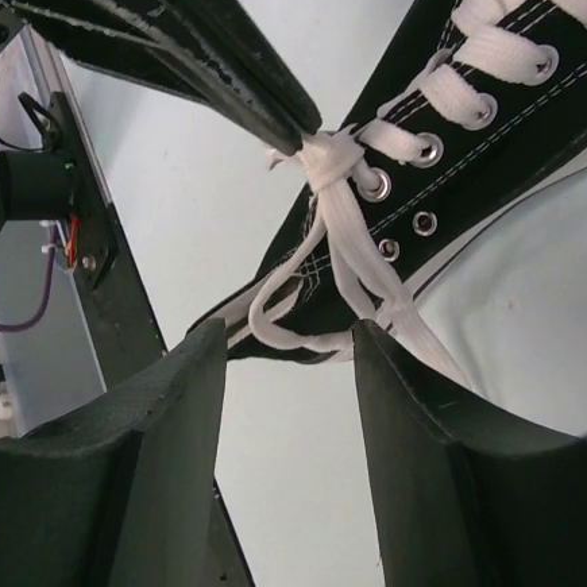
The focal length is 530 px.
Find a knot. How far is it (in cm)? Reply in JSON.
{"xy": [328, 155], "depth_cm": 14.2}
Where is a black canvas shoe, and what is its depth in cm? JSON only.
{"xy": [571, 46], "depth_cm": 12.1}
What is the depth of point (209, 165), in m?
0.329
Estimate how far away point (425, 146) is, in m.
0.139
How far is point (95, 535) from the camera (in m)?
0.060
